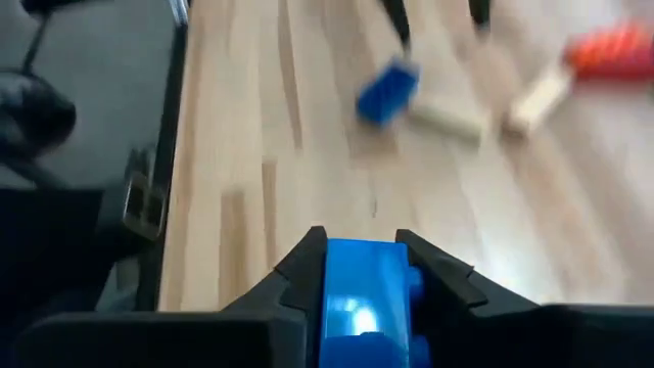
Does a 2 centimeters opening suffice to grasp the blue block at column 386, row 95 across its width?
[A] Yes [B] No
B
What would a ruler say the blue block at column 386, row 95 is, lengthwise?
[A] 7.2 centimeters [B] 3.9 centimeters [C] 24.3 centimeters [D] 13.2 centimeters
A
